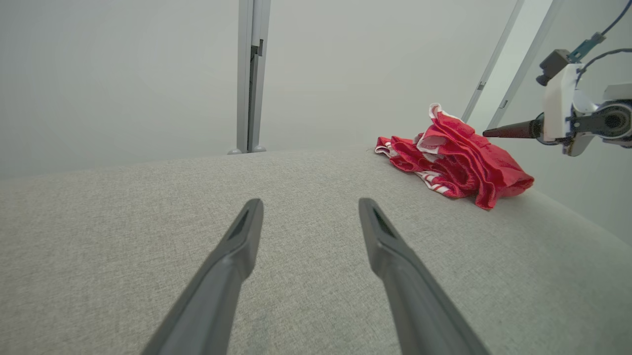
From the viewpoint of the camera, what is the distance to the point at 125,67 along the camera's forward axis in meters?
0.43

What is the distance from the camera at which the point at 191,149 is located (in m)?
0.58

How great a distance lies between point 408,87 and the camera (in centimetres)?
85.1

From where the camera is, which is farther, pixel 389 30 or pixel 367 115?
pixel 367 115

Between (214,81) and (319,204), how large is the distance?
1.427ft

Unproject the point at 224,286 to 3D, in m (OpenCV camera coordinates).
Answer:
(-0.025, 0.027, 0.066)

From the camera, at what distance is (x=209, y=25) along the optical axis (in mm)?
472

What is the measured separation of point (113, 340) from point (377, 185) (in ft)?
0.95

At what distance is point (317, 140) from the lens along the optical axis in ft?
2.57

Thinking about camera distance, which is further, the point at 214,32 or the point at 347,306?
the point at 214,32

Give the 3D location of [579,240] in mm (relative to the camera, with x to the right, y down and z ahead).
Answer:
(373, 75, 324)

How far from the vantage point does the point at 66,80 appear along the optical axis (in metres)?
0.40

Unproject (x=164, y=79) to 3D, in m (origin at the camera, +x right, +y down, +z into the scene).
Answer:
(-0.305, -0.219, 0.479)

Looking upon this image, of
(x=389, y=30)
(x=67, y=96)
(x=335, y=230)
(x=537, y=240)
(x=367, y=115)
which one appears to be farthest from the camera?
(x=367, y=115)

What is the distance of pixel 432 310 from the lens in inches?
2.23

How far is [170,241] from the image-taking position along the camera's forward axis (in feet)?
0.61

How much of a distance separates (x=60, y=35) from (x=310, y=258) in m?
0.54

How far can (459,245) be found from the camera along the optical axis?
247 millimetres

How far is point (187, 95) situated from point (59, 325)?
0.50 metres

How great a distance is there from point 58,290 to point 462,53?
1.19m

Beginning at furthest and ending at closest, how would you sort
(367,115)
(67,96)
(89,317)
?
(367,115) > (67,96) > (89,317)

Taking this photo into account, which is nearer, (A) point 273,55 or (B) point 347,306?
(B) point 347,306

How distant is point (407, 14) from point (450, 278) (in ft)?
2.56
